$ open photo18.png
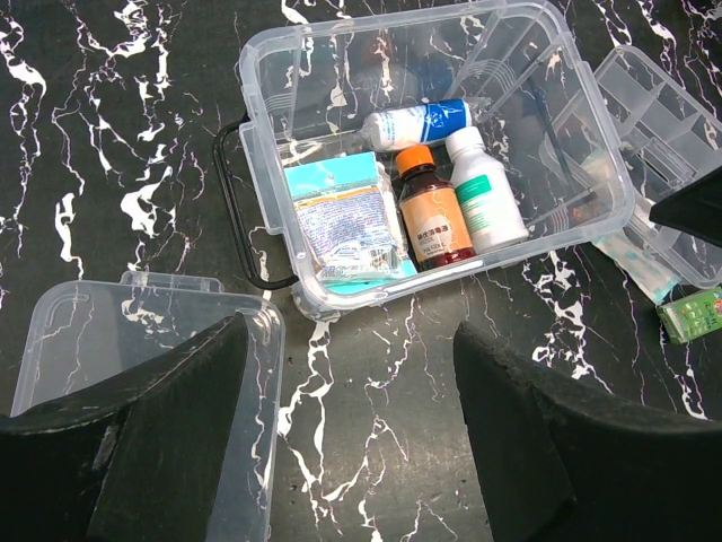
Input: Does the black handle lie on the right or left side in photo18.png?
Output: Left
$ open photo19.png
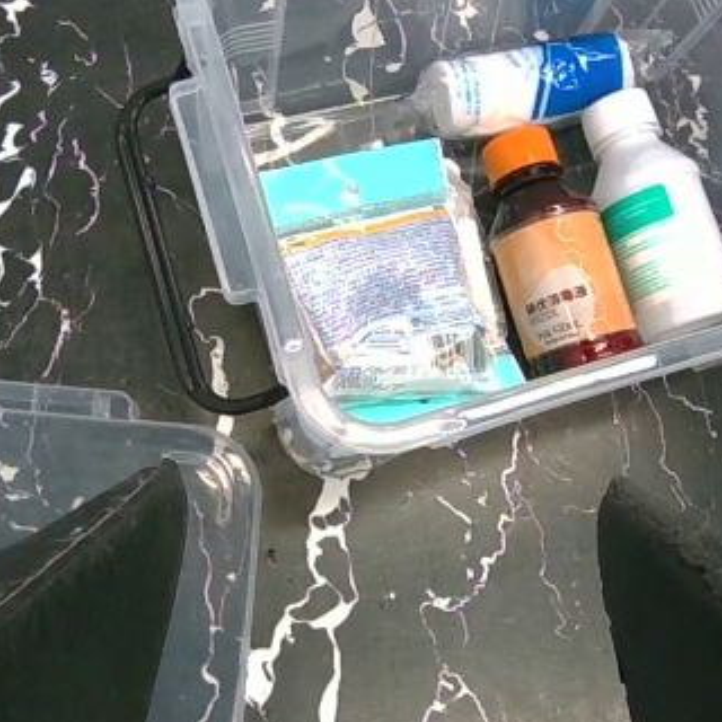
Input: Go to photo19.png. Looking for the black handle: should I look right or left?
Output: Left
